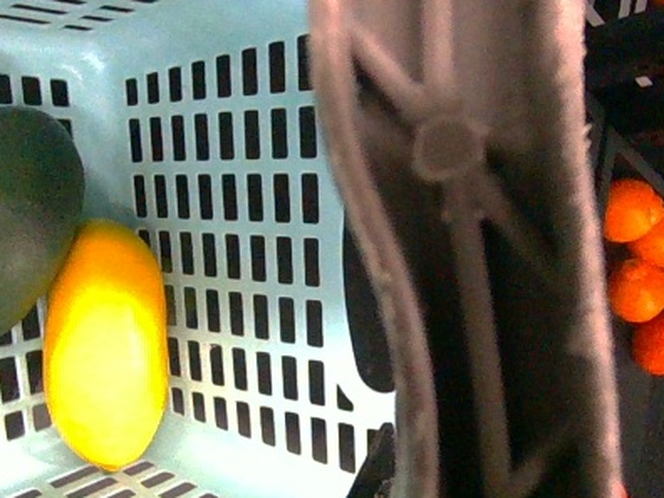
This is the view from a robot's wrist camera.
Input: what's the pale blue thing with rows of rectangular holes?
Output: It's a plastic basket with slotted sides.
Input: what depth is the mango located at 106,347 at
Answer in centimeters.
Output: 29.3
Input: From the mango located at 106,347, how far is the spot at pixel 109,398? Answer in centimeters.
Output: 2.3
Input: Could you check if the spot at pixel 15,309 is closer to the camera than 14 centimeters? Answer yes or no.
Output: no
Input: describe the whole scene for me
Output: A wrist or gripper camera looks into a light-colored perforated container holding a yellow, mango-like item and a dark green rounded one. A gray ribbed part, likely the gripper's, blocks much of the right half. Several round orange items sit on a dark area at the far right.
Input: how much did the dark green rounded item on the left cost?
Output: Can't tell its price from the photo.
